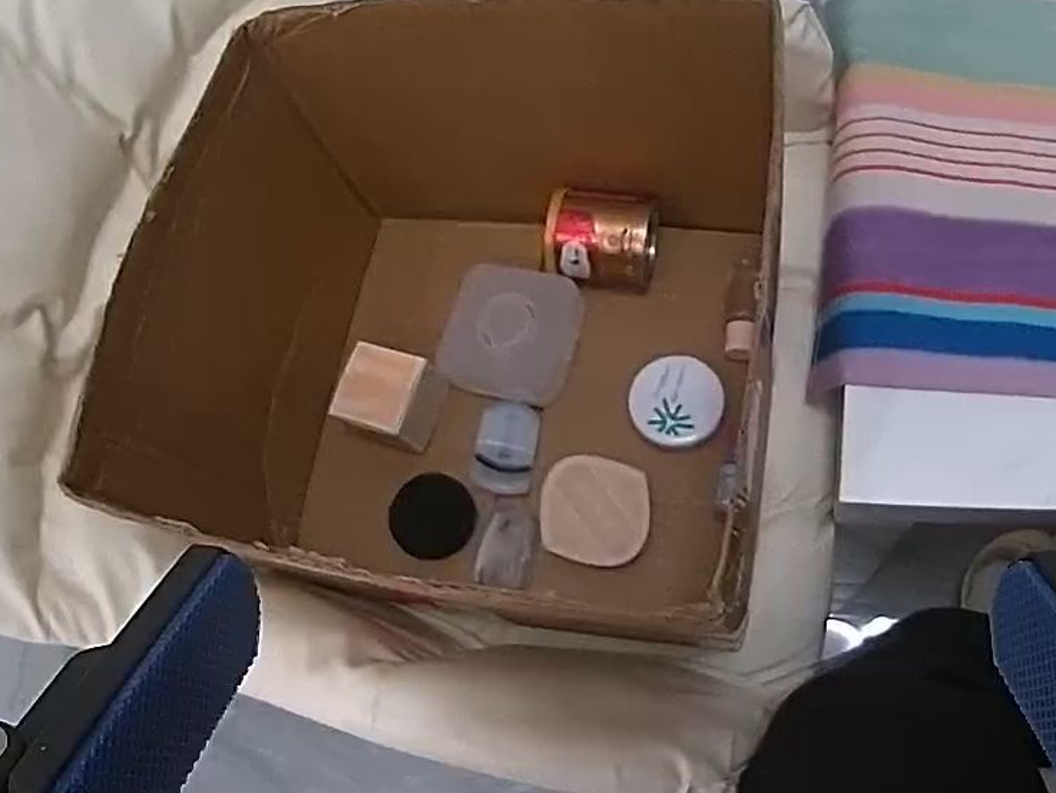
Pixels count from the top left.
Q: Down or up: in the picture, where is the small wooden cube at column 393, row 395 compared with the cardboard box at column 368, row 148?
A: down
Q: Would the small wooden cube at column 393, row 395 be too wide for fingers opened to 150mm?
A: no
